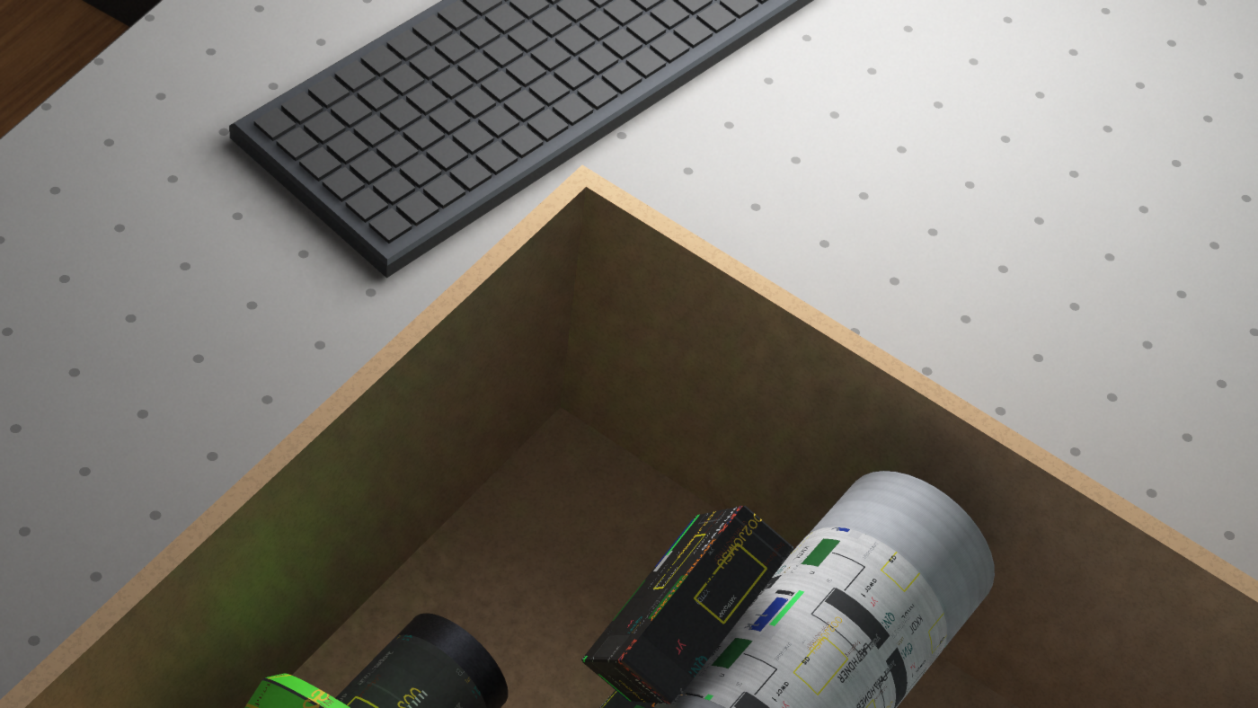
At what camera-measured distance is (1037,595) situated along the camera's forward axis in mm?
1135

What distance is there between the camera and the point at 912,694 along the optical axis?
1198 millimetres

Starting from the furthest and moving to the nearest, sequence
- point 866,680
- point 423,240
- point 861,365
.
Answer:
point 423,240
point 861,365
point 866,680

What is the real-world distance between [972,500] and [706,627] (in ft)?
0.556

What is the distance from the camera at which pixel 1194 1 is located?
1522 millimetres

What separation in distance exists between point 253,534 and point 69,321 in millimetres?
288

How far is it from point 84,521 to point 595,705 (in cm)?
26.4

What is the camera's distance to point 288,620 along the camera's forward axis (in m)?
1.135

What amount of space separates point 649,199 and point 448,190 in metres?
0.112

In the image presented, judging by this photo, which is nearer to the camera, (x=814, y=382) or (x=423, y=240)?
(x=814, y=382)

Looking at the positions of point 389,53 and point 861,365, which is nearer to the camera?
point 861,365

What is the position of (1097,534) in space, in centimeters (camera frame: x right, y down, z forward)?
(20.0, 7.7, 108.2)

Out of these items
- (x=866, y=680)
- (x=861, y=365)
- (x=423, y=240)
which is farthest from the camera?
(x=423, y=240)

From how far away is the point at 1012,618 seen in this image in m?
1.158

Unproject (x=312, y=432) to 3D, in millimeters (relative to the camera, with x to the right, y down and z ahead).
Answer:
(-132, 33, 1055)

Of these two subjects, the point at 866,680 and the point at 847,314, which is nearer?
the point at 866,680

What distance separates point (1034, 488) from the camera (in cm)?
108.9

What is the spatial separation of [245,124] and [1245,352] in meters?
0.552

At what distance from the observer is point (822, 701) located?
101.6 cm

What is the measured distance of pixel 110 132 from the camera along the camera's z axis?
1.377 meters

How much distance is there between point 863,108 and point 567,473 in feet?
1.036

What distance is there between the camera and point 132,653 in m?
1.017

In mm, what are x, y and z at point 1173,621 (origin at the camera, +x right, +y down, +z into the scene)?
(234, 115, 1087)
